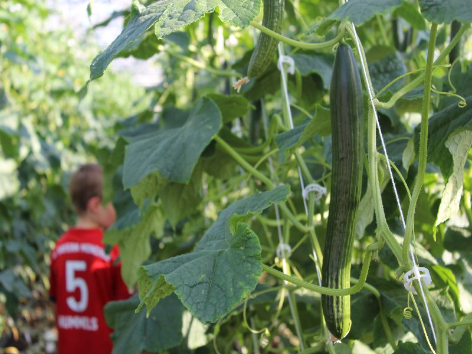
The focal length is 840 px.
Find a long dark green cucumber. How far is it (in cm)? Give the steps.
Pixel: (343, 187)
Edge pixels: (338, 338), (347, 45)
Span in the image = sqrt((347 - 338)^2 + (338 - 45)^2) = 293 px
Real span ≈ 34.9 cm
Depth = focal length * real span / span in the image = 840 * 34.9 / 293 = 100.1 cm
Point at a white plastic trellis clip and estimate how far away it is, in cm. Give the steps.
Pixel: (416, 277)
Edge pixels: (403, 284), (429, 271)
Span in the image = sqrt((429 - 403)^2 + (284 - 271)^2) = 29 px
Real span ≈ 3.2 cm
Depth = focal length * real span / span in the image = 840 * 3.2 / 29 = 92.7 cm
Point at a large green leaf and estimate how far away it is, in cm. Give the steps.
Pixel: (212, 264)
Edge pixels: (148, 311), (289, 192)
Span in the image = sqrt((289 - 148)^2 + (311 - 192)^2) = 185 px
Real span ≈ 21.5 cm
Depth = focal length * real span / span in the image = 840 * 21.5 / 185 = 97.6 cm
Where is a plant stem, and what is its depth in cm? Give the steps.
Pixel: (422, 145)
Edge pixels: (406, 262), (435, 25)
Span in the image = sqrt((435 - 406)^2 + (262 - 25)^2) = 239 px
Real span ≈ 26.9 cm
Depth = focal length * real span / span in the image = 840 * 26.9 / 239 = 94.5 cm
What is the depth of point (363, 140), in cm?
101.6
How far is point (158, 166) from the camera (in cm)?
134.0
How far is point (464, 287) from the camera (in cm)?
139.1
